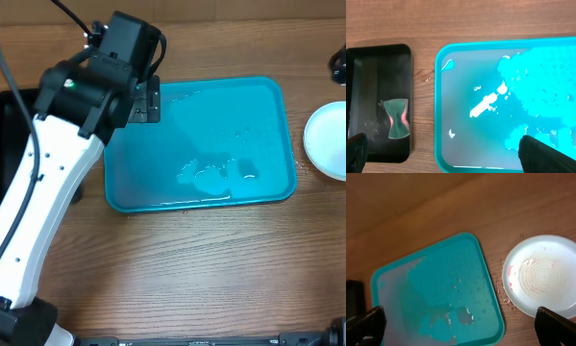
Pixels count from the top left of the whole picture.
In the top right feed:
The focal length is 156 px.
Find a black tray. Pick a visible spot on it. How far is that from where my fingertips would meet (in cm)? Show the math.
Where the fingertips would meet: at (442, 142), depth ≈ 9.5 cm
Black tray: at (352, 96), depth ≈ 41.0 cm
Ahead = object depth - fingertip depth = 41.0 - 9.5 = 31.5 cm
Right of the fingertips ≈ -24.0 cm
Down from the fingertips ≈ -0.9 cm
Distance = sqrt(ahead^2 + right^2 + down^2) = sqrt(31.5^2 + (-24.0)^2 + (-0.9)^2) = 39.6 cm
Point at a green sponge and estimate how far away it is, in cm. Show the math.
Pixel: (396, 119)
Edges: (394, 99), (401, 138)
Apparent size = sqrt((401 - 394)^2 + (138 - 99)^2) = 40 px
Real size ≈ 8.9 cm
Depth = focal length * real size / apparent size = 156 * 8.9 / 40 = 34.7 cm
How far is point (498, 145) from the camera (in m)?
0.346
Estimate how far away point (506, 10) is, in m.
0.394
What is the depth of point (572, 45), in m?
0.357
